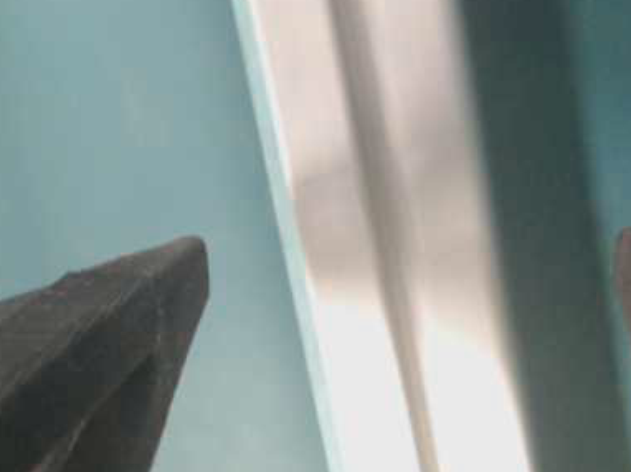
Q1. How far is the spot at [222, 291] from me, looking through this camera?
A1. 8.9 in.

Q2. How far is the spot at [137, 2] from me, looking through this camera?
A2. 8.5 in.

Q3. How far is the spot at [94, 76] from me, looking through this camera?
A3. 8.7 in.

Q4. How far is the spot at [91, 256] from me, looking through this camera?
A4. 9.0 in.

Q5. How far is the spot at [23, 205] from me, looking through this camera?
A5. 9.0 in.

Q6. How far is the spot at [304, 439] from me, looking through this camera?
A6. 9.0 in.

